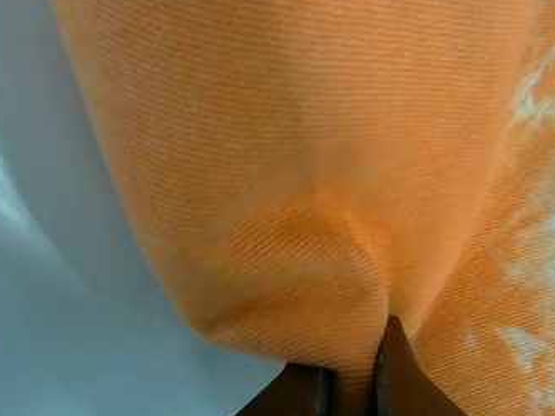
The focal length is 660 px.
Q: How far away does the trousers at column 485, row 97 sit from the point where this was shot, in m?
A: roughly 0.137 metres
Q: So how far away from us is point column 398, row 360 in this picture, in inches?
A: roughly 4.4 inches
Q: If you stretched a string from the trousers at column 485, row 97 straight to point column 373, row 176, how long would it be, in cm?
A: roughly 3.5 centimetres
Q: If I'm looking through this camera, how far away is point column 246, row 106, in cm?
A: roughly 10.9 centimetres
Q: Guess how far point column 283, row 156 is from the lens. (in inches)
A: roughly 4.5 inches
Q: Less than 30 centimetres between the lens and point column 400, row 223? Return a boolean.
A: true
